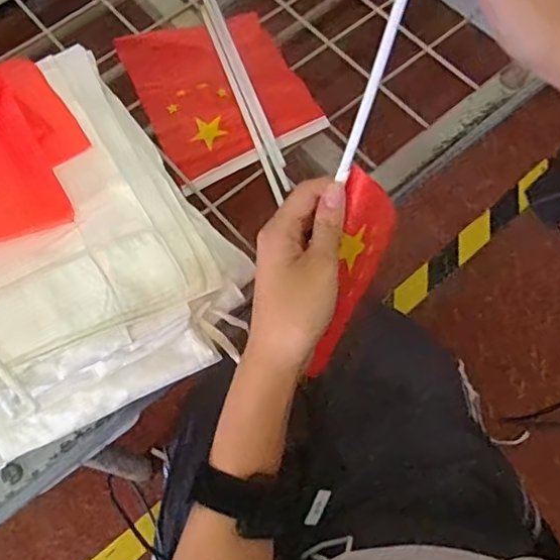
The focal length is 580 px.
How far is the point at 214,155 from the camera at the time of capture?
1.628 feet

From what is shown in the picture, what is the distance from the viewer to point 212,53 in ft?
1.74

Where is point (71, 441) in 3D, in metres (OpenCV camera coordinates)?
(-0.147, 0.112, 0.392)

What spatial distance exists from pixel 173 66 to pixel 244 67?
0.07 meters

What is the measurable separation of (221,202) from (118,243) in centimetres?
12.0

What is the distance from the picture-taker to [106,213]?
15.48 inches

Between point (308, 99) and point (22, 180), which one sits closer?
point (22, 180)

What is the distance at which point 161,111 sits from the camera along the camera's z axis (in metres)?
0.51

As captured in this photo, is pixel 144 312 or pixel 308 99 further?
pixel 308 99

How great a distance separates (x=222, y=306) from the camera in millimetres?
418

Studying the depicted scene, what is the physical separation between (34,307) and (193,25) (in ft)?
1.09

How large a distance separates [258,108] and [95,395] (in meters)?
0.28

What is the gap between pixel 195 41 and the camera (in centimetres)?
53.7

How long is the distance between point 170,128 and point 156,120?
0.047 ft

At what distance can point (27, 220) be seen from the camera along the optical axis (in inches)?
15.19

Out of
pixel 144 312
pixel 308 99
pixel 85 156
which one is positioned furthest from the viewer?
pixel 308 99

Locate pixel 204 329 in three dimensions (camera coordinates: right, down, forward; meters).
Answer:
(-0.055, 0.035, 0.407)

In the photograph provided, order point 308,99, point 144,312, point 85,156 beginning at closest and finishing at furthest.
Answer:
point 144,312 → point 85,156 → point 308,99

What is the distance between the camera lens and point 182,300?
15.10 inches

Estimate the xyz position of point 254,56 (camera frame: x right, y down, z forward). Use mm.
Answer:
(-25, -207, 532)

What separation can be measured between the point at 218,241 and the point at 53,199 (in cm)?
12.6

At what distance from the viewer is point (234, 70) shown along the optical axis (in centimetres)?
52.4
